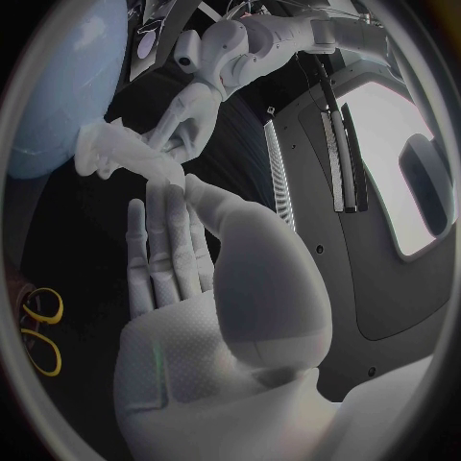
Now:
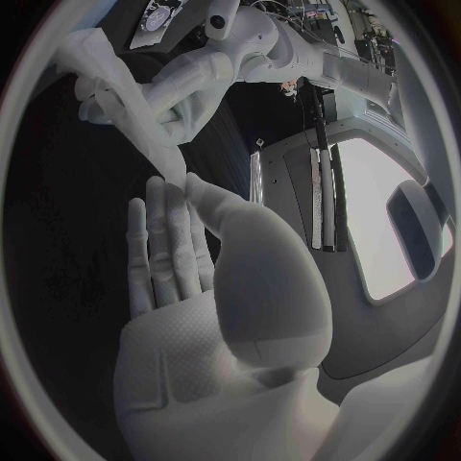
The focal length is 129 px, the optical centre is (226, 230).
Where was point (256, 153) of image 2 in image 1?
[269, 121]
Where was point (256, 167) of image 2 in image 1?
[272, 136]
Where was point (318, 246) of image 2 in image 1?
[340, 208]
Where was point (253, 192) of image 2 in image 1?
[273, 163]
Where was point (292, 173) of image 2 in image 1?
[309, 134]
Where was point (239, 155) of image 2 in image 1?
[253, 129]
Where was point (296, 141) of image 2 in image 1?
[307, 99]
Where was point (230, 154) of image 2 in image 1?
[243, 132]
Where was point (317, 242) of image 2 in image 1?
[339, 205]
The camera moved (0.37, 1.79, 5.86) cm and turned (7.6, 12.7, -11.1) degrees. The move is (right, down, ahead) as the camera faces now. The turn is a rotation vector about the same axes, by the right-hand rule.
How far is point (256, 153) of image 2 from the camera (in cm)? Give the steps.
In image 1: (269, 121)
Lens distortion: too large to triangulate
Depth by eye ≈ 267.8 cm
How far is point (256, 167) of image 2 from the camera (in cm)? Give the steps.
In image 1: (272, 136)
Lens distortion: too large to triangulate
Depth by eye ≈ 239.8 cm
